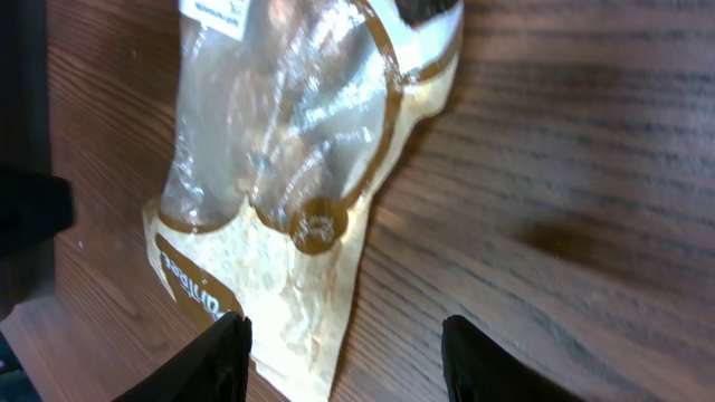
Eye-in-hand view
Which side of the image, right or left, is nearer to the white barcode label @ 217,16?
Left.
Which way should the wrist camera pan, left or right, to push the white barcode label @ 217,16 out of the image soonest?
Right.
